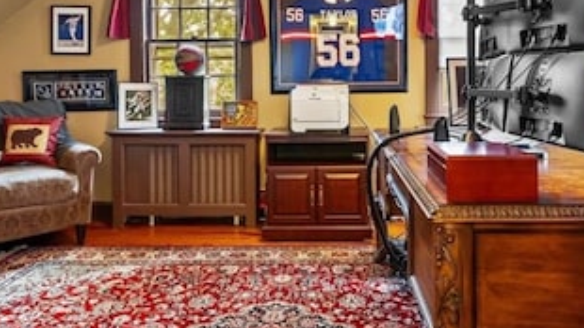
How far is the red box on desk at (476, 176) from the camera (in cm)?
112.8
